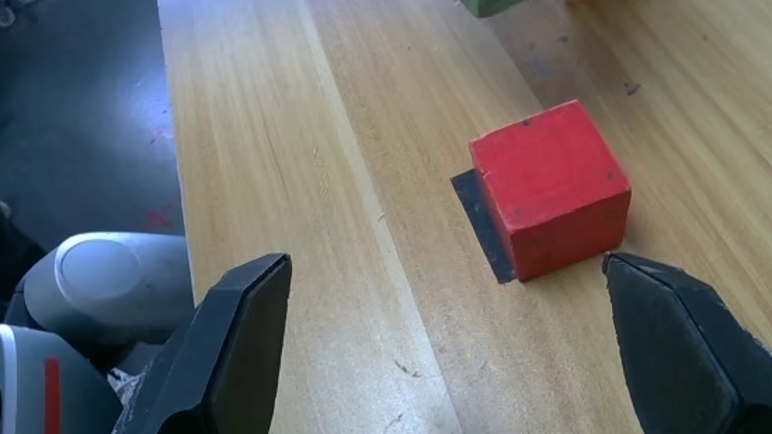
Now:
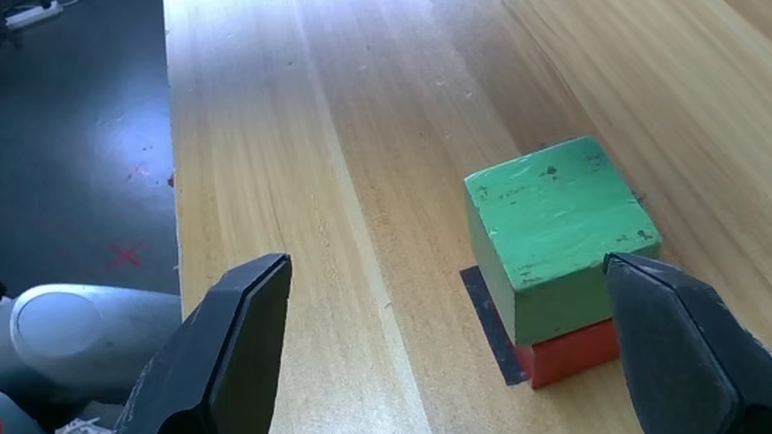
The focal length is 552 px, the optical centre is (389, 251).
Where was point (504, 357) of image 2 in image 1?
[495, 257]
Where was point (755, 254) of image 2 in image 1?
[754, 135]
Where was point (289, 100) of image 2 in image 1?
[278, 28]
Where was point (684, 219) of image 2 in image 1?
[679, 106]
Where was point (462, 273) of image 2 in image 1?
[453, 179]
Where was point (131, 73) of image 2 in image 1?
[144, 37]
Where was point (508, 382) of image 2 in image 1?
[500, 281]
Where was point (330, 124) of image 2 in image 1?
[319, 47]
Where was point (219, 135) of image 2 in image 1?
[212, 70]
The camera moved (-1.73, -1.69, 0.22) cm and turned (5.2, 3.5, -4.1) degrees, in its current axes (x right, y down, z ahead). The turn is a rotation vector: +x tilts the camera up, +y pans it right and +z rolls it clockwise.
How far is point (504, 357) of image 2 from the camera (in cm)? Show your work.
Match in image 1: (495, 257)
Lens distortion: small
With the camera's turn undone = (495, 257) rotated by (-5.2, -3.5, 4.1) degrees = (458, 313)
Parallax in x = 458 − 504 = -46 px
Pixels from centre = 458 − 389 = 69 px
Depth = (focal length × move right − pixels from centre × move ahead) / parallax = (552 × (-1.73) − 69 × 0.22) / (-46) = (-954.96 − 15.18) / (-46) = -970.14 / (-46) = 21.1 cm
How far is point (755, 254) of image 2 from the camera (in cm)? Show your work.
Match in image 1: (754, 135)
Lens distortion: small
With the camera's turn undone = (754, 135) rotated by (-5.2, -3.5, 4.1) degrees = (708, 214)
Parallax in x = 708 − 755 = -47 px
Pixels from centre = 708 − 389 = 319 px
Depth = (focal length × move right − pixels from centre × move ahead) / parallax = (552 × (-1.73) − 319 × 0.22) / (-47) = (-954.96 − 70.18) / (-47) = -1025.14 / (-47) = 21.8 cm
